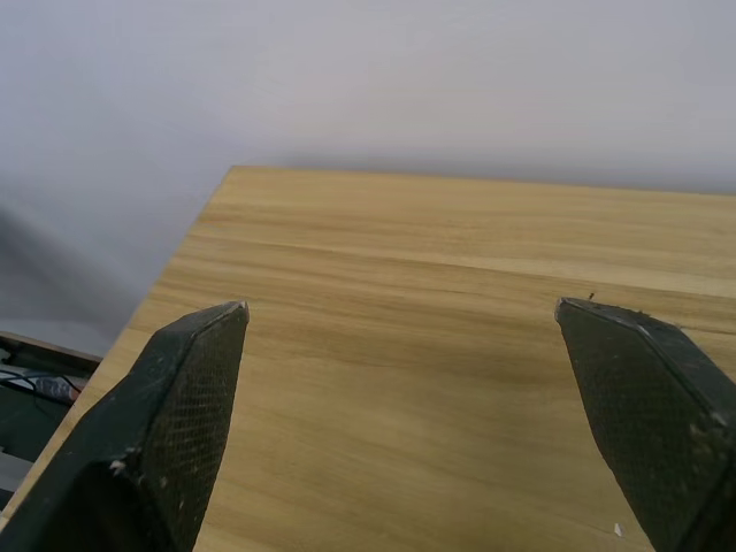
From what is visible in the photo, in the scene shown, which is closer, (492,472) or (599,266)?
(492,472)

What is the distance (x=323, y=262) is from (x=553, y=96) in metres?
0.131

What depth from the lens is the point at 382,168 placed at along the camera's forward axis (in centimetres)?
26.8

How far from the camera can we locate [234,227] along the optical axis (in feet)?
0.856

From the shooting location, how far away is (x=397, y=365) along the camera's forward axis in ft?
0.566

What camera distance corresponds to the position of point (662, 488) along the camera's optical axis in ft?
0.217

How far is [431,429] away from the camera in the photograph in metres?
0.151

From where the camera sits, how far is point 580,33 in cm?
18.3

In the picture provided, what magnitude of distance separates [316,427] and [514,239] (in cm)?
11.8

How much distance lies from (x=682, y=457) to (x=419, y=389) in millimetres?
105

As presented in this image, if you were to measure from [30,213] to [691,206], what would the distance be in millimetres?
565

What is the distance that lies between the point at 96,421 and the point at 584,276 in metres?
0.178

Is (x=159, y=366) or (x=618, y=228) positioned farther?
(x=618, y=228)

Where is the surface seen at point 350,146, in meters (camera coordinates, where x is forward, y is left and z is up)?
(0.263, 0.009, 0.072)

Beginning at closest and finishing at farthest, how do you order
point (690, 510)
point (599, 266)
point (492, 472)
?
point (690, 510), point (492, 472), point (599, 266)

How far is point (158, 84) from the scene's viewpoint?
275 mm

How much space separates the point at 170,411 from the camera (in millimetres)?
63

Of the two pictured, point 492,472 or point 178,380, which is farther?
point 492,472

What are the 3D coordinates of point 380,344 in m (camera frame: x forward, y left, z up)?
(0.181, -0.006, -0.029)

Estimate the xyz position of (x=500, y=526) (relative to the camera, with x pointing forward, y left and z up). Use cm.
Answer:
(12.5, -3.7, -7.0)

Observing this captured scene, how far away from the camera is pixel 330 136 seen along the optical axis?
262 mm

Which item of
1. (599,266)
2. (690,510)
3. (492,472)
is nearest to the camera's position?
(690,510)

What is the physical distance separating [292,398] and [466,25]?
0.558 ft
